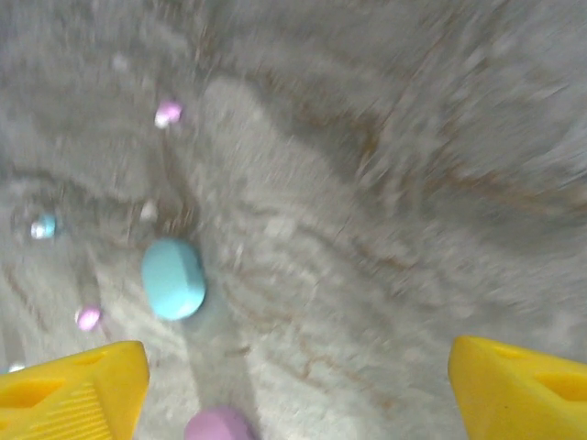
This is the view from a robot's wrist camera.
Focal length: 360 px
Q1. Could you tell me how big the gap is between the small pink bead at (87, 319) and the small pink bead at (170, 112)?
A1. 17.3 centimetres

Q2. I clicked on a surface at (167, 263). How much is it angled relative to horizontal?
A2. 4 degrees

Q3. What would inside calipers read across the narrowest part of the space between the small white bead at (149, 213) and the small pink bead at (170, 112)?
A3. 7.0 centimetres

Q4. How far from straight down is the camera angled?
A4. 28 degrees

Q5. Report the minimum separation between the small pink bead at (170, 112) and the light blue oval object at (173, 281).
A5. 11.5 centimetres

